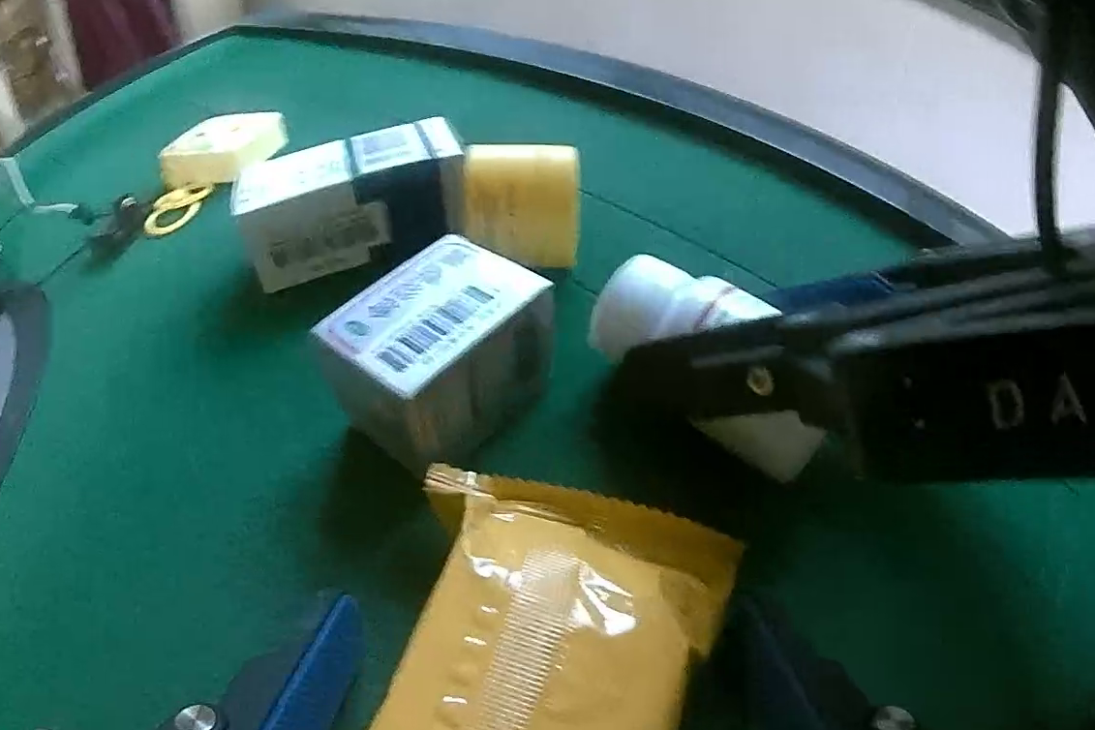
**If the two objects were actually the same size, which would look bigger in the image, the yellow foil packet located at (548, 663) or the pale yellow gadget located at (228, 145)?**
The yellow foil packet

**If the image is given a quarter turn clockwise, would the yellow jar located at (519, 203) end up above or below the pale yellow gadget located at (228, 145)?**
Below

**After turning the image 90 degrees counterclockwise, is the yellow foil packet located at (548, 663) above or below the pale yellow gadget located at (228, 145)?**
Above

